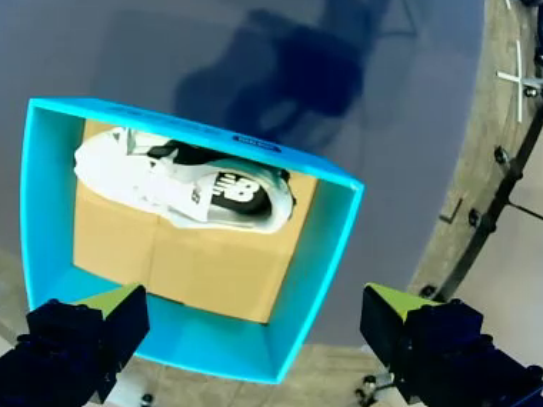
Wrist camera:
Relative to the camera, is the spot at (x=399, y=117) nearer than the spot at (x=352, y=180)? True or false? false
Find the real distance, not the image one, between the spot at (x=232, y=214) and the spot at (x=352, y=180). 15.6 centimetres
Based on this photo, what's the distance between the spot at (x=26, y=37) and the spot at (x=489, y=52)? 181.7 centimetres
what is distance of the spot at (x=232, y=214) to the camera 37.5 centimetres
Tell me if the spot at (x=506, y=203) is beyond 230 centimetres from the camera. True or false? false
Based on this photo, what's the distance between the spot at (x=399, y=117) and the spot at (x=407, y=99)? 3.3 centimetres
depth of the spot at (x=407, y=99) 41.0 centimetres
